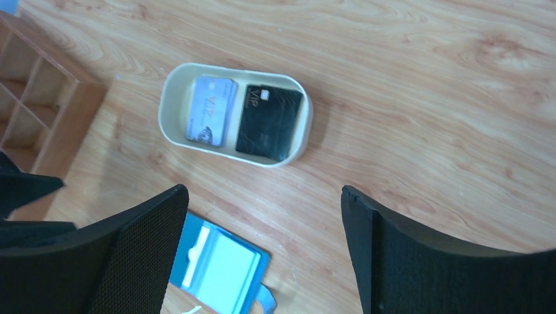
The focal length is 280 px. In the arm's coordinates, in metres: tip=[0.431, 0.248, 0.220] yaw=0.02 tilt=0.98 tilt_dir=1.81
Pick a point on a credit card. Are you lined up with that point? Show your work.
Credit card: at (215, 91)
Spot straight below the gripper: (322, 185)
Gap right in the image ≈ -0.136 m
Gap up in the image ≈ 0.121 m
Image right, in the arm's axes = (cos(yaw), sin(yaw)) = (cos(0.02), sin(0.02)) = (1.000, 0.020)
Image up, in the arm's axes = (-sin(yaw), cos(yaw)) = (-0.020, 1.000)
Move = gap right × image right + gap up × image up = -0.136 × (1.000, 0.020) + 0.121 × (-0.020, 1.000) = (-0.138, 0.118) m
Goal = tip + move = (0.431, 0.248) + (-0.138, 0.118) = (0.293, 0.366) m
Length of the move = √((-0.138)² + 0.118²) = 0.182 m
Lined up (within 0.02 m)? 0.182 ≥ 0.02, so no
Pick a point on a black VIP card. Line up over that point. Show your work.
Black VIP card: at (271, 104)
Spot straight below the gripper: (322, 185)
Gap right in the image ≈ -0.059 m
Gap up in the image ≈ 0.097 m
Image right, in the arm's axes = (cos(yaw), sin(yaw)) = (cos(0.02), sin(0.02)) = (1.000, 0.020)
Image up, in the arm's axes = (-sin(yaw), cos(yaw)) = (-0.020, 1.000)
Move = gap right × image right + gap up × image up = -0.059 × (1.000, 0.020) + 0.097 × (-0.020, 1.000) = (-0.061, 0.096) m
Goal = tip + move = (0.431, 0.248) + (-0.061, 0.096) = (0.370, 0.344) m
Length of the move = √((-0.061)² + 0.096²) = 0.114 m
Lined up already (within 0.02 m)? 0.114 ≥ 0.02, so no
